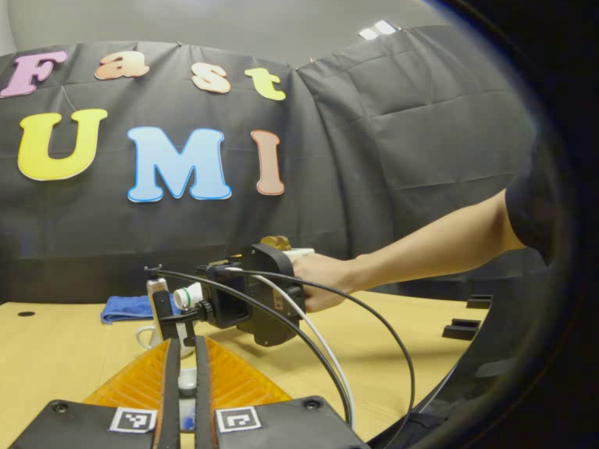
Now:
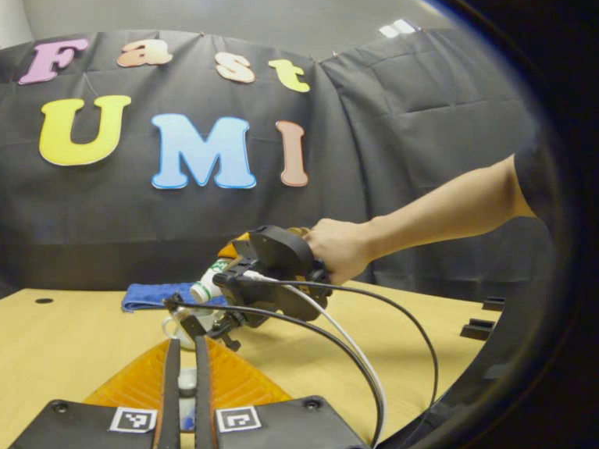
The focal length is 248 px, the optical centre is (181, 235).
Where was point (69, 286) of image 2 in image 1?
[49, 300]
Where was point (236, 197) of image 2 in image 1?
[212, 209]
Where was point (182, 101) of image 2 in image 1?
[158, 114]
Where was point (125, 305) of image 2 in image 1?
[104, 317]
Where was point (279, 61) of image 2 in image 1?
[256, 69]
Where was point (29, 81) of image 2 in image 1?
[9, 94]
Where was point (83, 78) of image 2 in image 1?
[61, 91]
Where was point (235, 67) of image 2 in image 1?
[211, 77]
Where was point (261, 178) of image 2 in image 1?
[236, 188]
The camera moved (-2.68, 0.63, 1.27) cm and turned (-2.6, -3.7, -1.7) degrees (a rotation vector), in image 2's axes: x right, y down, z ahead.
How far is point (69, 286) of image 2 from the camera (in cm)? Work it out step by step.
Same point in image 1: (49, 300)
Lens distortion: too large to triangulate
Depth: about 87.1 cm
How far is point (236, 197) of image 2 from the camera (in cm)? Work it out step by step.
Same point in image 1: (212, 209)
Lens distortion: small
Corrected for the turn = (212, 209) rotated by (2.6, 3.7, 1.7) degrees = (230, 198)
Shift in x = 230 - 236 = -6 px, too small to triangulate
Depth: about 93.8 cm
